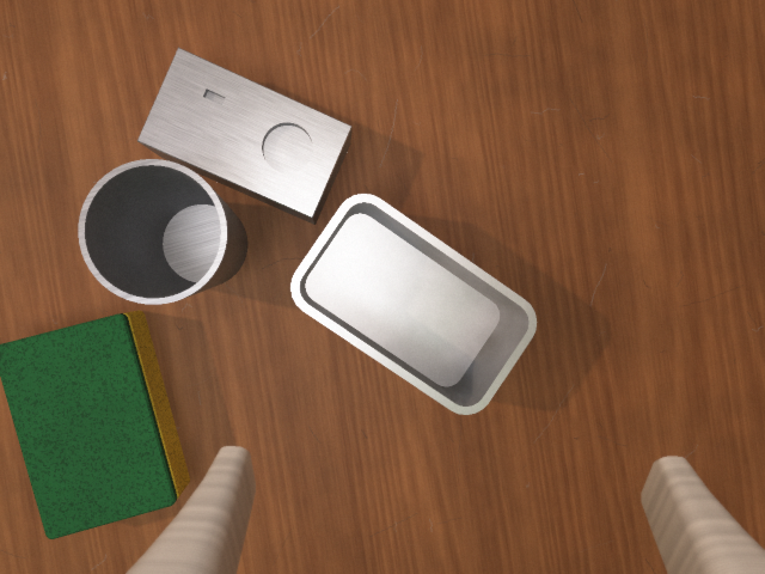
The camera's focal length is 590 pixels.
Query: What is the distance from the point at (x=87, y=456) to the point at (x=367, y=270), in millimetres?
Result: 189
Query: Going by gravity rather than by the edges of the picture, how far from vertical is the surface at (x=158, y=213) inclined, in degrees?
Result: 3
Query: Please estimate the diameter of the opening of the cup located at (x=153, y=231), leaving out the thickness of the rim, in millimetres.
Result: 59
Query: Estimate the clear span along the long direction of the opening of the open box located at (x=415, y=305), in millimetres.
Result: 115
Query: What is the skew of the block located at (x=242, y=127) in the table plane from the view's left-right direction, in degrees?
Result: 23
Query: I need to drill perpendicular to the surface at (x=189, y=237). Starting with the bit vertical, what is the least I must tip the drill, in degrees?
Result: 0
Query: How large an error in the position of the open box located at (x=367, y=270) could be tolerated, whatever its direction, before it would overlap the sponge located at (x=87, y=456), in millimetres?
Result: 94
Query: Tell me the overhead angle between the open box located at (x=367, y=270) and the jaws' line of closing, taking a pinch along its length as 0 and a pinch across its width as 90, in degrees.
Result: 33
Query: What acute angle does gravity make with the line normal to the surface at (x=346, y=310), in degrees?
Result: 0
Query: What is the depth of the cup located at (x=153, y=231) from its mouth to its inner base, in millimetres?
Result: 98
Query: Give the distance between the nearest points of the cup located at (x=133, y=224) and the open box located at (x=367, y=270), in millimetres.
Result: 32
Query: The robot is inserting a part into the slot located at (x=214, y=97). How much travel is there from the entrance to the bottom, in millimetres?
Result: 4
